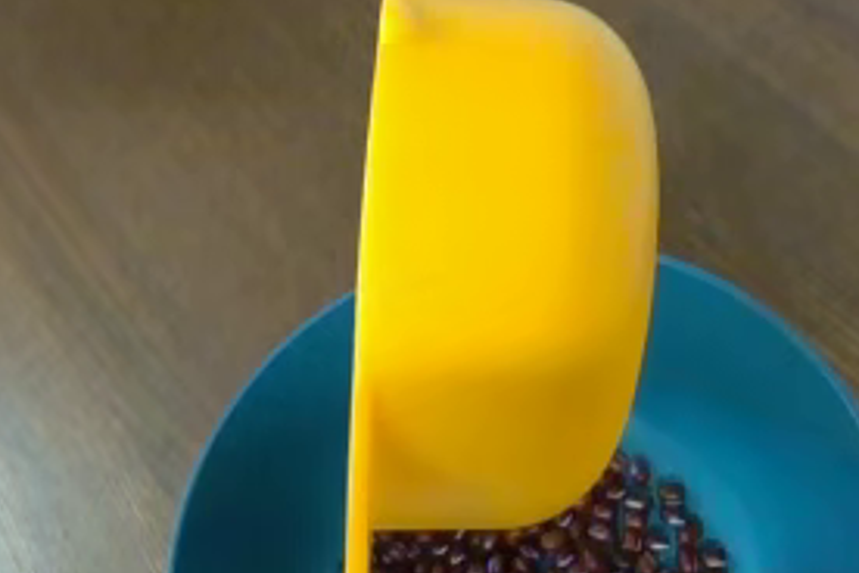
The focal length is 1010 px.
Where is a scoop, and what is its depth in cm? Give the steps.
Pixel: (505, 225)
Edges: (353, 403), (623, 425)
Apparent size = √((623 − 353)² + (425 − 403)²) = 271 px
True size ≈ 2.8 cm
Depth = focal length × true size / apparent size = 1010 × 2.8 / 271 = 10.4 cm
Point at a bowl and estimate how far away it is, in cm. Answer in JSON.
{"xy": [748, 425], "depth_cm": 26.4}
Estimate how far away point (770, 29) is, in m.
0.40
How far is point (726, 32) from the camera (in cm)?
40.2
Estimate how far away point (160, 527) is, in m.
0.38
